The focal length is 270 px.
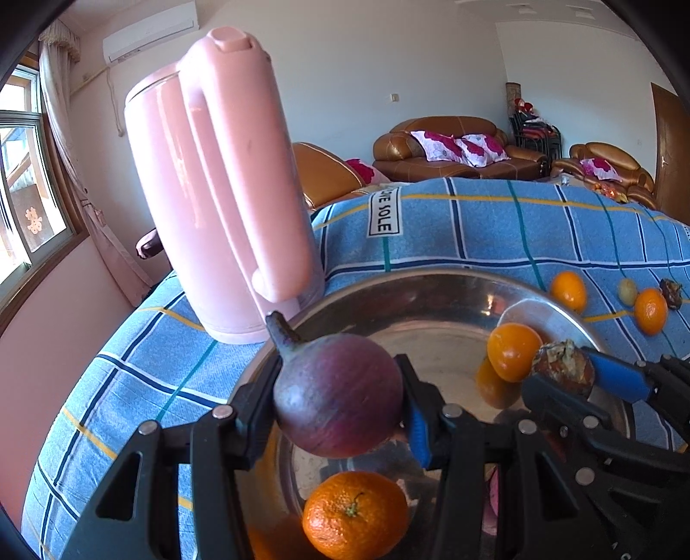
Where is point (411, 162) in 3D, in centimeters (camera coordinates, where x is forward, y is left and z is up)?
(196.2, -62.5, 111.4)

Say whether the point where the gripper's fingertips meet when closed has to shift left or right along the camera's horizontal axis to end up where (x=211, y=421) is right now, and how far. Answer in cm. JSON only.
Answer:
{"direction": "left", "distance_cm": 3.8}

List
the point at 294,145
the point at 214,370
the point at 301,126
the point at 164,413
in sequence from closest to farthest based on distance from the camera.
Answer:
the point at 164,413
the point at 214,370
the point at 294,145
the point at 301,126

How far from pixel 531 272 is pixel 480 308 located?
0.099 metres

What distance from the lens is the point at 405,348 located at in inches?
7.08

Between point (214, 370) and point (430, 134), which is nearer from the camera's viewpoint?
point (214, 370)

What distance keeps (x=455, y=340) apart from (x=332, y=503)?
13.7 centimetres

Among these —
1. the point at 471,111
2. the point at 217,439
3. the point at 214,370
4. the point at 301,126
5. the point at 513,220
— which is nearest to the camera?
the point at 217,439

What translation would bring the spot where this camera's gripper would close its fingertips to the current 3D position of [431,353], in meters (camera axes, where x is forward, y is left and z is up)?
(0.041, -0.066, -0.006)

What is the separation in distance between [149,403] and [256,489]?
0.124 metres

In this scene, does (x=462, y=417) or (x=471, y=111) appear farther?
(x=471, y=111)

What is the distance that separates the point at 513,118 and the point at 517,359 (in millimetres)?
4219

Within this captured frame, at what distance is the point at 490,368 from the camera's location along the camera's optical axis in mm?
150

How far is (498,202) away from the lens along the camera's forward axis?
240mm

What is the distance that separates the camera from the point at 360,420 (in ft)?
0.247

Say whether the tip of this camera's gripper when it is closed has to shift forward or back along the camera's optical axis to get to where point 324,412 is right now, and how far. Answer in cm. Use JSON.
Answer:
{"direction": "back", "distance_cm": 5.6}

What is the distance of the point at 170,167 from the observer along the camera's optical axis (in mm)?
128

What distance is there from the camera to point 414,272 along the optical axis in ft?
0.616

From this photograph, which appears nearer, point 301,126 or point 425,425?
point 425,425

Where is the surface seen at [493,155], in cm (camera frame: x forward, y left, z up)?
(206.5, -159.6, 142.3)

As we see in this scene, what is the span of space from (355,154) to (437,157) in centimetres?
78.8

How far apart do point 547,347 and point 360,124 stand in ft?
8.540

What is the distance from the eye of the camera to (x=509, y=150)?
2.356 m

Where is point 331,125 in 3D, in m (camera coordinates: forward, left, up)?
(2.029, 0.053, 1.527)

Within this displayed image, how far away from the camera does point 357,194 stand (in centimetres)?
99.5

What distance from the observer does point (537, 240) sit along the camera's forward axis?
0.223 m

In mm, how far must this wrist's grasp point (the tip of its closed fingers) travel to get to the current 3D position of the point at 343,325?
58
